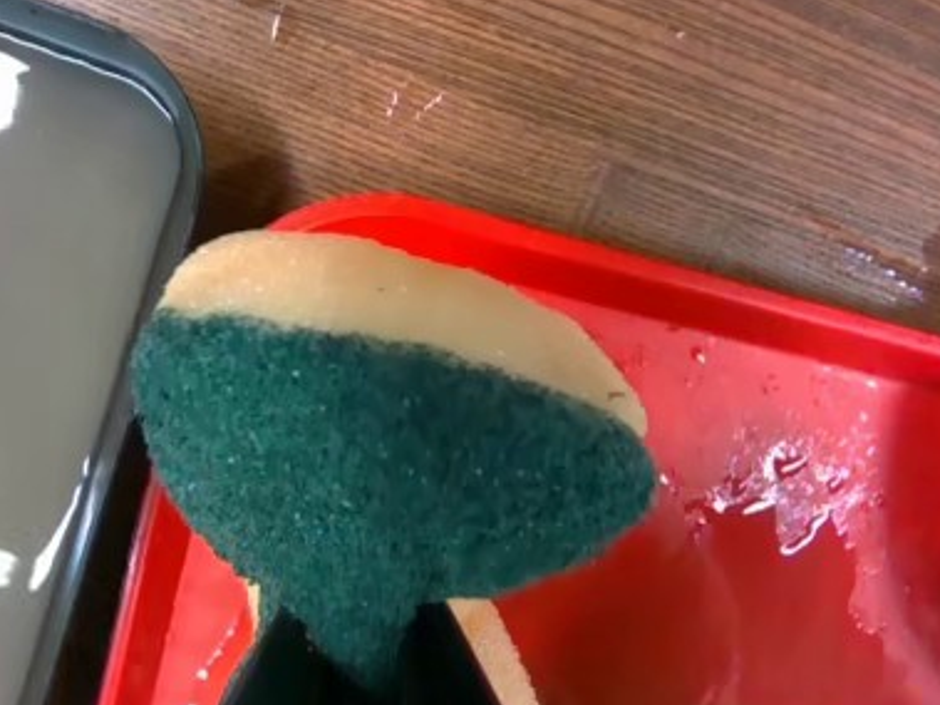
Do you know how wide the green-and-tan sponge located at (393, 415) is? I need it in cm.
around 5.3 cm
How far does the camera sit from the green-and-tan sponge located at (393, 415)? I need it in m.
around 0.086 m
